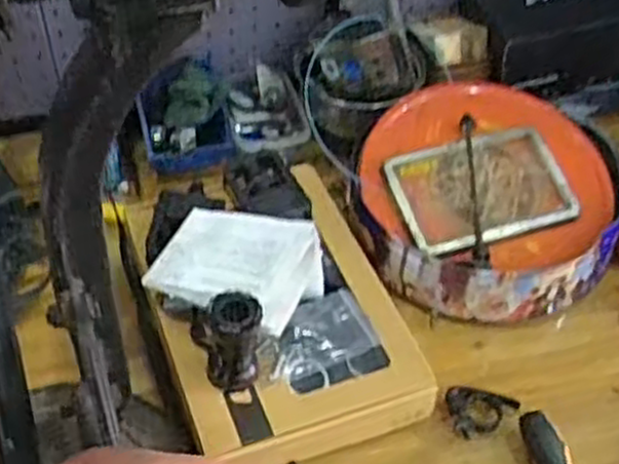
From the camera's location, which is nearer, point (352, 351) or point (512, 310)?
point (352, 351)

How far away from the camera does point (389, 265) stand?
0.853 metres

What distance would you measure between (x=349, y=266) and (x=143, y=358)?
0.752ft

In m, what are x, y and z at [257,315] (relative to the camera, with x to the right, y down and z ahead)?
(-0.045, 0.071, 0.672)

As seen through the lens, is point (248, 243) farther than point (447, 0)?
No

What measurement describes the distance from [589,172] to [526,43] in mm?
228

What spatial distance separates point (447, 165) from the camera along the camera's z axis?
0.882 m

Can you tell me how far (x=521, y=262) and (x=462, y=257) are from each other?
7.1 centimetres

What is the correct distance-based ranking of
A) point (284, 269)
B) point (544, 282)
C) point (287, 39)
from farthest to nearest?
point (287, 39) > point (544, 282) > point (284, 269)

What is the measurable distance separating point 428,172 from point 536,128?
13.5cm

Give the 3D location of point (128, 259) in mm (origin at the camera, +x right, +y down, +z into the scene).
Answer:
(-199, 30, 861)

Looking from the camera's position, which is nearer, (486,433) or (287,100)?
(486,433)

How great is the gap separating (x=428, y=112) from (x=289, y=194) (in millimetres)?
180

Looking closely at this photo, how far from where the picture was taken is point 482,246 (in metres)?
0.835

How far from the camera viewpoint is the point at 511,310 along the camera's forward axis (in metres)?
0.837

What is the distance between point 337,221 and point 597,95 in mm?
418

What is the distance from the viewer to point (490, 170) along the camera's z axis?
2.912 feet

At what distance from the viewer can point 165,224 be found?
2.667ft

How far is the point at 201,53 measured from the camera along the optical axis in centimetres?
100.6

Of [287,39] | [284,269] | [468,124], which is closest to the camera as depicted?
[284,269]

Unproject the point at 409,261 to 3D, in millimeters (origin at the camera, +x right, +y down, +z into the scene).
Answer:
(103, 30, 824)

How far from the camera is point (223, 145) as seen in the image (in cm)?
95.4

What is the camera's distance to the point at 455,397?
30.31 inches
